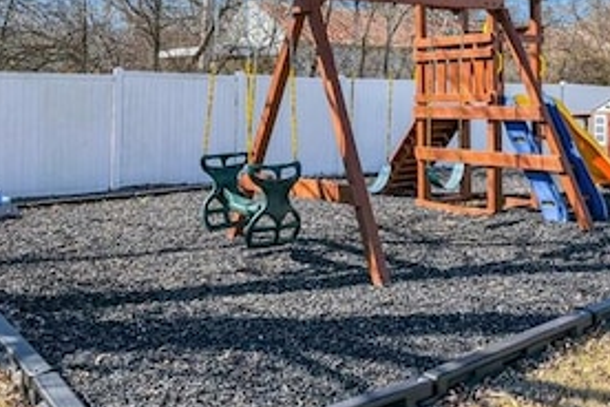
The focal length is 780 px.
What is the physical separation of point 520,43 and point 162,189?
523 cm

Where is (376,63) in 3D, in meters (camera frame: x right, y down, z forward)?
(1.92, -3.77, 20.71)

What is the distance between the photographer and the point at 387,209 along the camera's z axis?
8.09 m

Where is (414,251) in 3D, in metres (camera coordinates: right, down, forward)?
(0.85, 0.36, 6.02)

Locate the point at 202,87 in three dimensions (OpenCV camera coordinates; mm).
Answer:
(-1330, -1564, 10660)

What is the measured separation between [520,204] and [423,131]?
4.29 feet

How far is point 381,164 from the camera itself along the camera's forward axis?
12372mm

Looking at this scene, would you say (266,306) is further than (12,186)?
No

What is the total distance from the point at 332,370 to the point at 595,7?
70.1 feet

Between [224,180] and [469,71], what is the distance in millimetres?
2865

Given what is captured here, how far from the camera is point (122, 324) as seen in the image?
439cm

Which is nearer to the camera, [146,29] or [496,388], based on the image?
[496,388]

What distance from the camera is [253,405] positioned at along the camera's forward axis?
320 centimetres

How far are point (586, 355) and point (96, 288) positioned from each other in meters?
2.99

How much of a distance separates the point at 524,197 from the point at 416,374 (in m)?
5.66

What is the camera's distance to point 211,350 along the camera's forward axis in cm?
390

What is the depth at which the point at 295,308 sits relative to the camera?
4.57 meters

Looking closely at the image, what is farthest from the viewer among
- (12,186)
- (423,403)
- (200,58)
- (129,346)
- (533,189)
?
(200,58)

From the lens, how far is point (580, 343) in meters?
3.86

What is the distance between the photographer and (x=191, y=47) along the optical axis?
17.5 metres

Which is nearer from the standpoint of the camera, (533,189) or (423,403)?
(423,403)

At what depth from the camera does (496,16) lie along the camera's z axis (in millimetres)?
6997

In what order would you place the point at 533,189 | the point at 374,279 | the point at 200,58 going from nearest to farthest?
the point at 374,279 → the point at 533,189 → the point at 200,58
